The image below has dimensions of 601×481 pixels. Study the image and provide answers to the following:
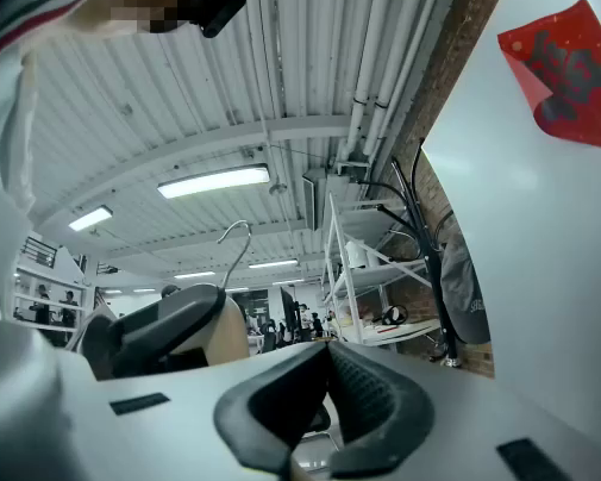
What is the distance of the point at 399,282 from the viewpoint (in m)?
1.60

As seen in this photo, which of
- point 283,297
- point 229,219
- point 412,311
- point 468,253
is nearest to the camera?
point 468,253

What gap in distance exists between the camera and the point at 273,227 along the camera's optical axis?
3.26 meters

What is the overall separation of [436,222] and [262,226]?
2780 millimetres

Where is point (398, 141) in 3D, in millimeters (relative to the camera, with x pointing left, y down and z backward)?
(-818, -887, -1329)

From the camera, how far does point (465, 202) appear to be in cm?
22.1

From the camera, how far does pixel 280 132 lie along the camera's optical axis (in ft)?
4.86

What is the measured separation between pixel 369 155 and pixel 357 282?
1189mm

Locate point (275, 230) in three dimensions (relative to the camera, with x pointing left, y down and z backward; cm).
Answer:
(45.0, -18.4, -324.9)

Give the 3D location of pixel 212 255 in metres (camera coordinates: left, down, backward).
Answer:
(1.931, 0.302, -3.804)

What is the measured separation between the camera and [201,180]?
1.66 metres

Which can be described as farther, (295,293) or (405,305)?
(295,293)

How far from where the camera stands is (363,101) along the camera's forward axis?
1031 mm

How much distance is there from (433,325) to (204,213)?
10.449 feet

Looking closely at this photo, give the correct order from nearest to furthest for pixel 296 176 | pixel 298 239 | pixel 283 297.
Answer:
1. pixel 296 176
2. pixel 283 297
3. pixel 298 239

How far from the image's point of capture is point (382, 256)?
1044mm

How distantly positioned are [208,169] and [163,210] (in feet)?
3.93

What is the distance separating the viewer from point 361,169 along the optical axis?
1.90m

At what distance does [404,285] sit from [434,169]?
1.54 metres

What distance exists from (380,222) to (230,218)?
2.45m

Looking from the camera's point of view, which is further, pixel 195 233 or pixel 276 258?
pixel 276 258

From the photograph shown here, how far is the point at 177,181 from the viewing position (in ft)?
5.38
